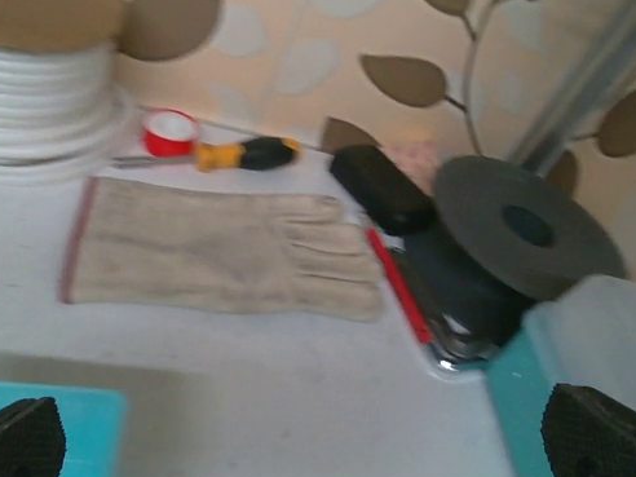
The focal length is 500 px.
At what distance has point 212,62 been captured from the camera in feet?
1.681

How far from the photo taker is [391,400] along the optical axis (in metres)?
0.369

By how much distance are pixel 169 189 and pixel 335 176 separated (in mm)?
181

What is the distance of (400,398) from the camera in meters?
0.373

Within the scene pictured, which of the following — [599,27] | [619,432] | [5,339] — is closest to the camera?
[619,432]

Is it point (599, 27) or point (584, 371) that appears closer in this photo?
point (584, 371)

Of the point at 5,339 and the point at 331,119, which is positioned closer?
the point at 5,339

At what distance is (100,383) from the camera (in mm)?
300

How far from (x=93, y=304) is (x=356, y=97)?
0.358m

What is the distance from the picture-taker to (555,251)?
0.457 meters

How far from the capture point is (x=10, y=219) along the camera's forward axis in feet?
1.176

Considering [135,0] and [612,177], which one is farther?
[612,177]

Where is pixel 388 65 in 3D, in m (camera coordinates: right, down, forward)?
(0.074, -0.182, 0.535)

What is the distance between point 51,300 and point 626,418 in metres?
0.336

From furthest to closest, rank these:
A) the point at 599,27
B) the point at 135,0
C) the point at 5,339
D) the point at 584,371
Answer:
the point at 599,27, the point at 135,0, the point at 584,371, the point at 5,339

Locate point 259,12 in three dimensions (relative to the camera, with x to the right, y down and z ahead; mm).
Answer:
(-57, -219, 483)

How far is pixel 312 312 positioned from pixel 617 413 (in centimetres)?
32.7

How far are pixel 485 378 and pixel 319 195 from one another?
21.2 centimetres

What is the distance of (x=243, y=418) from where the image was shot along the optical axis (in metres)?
0.319

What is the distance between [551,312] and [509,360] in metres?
0.049

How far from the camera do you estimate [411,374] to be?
39.3cm

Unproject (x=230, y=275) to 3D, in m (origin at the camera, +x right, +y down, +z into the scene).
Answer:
(-0.065, 0.028, 0.369)

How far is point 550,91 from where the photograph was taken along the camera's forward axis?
1.892ft
